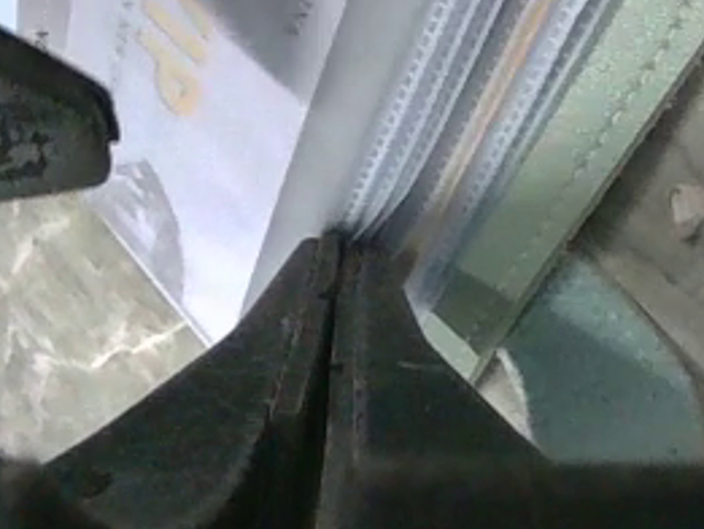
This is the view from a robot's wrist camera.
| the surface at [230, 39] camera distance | 14.1 centimetres |
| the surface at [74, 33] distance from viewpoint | 16.3 centimetres |
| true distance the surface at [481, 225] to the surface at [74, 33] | 6.6 centimetres |
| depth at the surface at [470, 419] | 8.9 centimetres |
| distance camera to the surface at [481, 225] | 13.7 centimetres |
